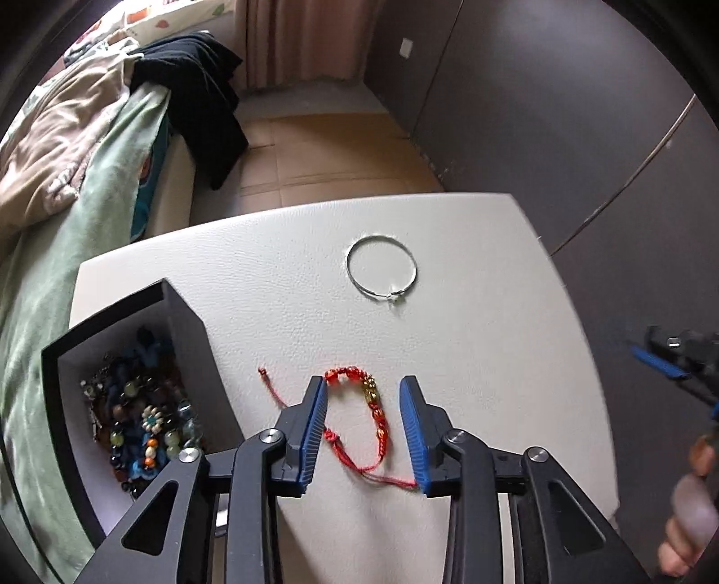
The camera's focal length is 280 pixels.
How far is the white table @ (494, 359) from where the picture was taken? roughly 17.9 cm
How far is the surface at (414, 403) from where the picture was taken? roughly 9.7 cm
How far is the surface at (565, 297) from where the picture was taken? roughly 21.0 cm
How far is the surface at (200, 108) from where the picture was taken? roughly 49.1 cm
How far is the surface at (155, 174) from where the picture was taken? roughly 39.1 cm
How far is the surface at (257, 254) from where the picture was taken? roughly 18.1 cm
